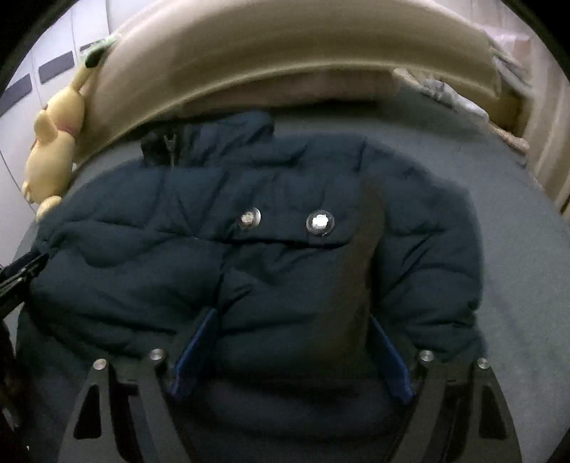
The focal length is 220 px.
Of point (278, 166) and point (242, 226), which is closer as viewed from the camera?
point (242, 226)

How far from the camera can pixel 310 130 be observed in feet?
0.917

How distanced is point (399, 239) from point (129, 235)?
0.165m

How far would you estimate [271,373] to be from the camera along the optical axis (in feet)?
0.288

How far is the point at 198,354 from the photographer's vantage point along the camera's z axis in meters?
0.082

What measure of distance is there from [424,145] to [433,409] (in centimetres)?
33.5

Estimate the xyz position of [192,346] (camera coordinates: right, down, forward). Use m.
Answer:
(-0.039, 0.039, 0.078)

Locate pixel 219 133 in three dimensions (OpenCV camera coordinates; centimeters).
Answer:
(-7.5, -13.0, 20.7)

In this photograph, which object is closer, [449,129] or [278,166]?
[278,166]

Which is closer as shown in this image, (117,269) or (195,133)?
(117,269)

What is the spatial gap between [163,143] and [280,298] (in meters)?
0.216

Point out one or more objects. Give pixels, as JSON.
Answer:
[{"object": "jacket", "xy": [285, 171]}]

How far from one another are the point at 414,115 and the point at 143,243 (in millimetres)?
507

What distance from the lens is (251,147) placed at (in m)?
0.195

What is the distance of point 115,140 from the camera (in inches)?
14.83

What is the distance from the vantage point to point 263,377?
8.8 centimetres

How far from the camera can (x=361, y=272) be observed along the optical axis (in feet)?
0.341

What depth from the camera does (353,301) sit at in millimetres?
97
